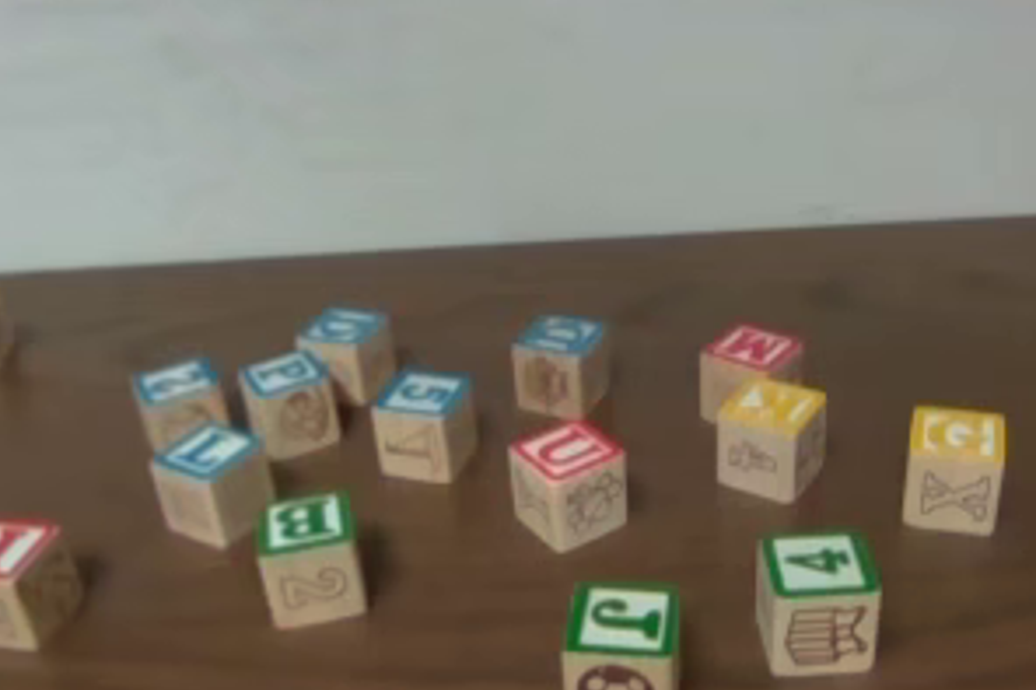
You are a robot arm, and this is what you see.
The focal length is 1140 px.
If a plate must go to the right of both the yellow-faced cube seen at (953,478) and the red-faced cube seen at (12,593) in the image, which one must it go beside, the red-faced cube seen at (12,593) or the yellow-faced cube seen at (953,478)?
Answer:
the yellow-faced cube
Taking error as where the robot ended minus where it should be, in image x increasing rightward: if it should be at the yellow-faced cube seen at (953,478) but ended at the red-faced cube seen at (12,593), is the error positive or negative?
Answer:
negative
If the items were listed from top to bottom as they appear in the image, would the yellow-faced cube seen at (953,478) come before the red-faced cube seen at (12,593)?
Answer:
yes
